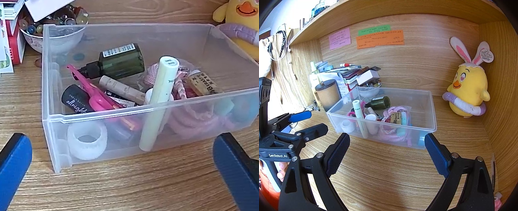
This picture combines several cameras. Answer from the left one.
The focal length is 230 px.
the spot at pixel (x=229, y=149) range from camera ... 9.8cm
closer: the spot at pixel (x=192, y=130) or the spot at pixel (x=176, y=210) ... The spot at pixel (x=176, y=210)
depth reading for the spot at pixel (x=103, y=82) ... 27.7cm
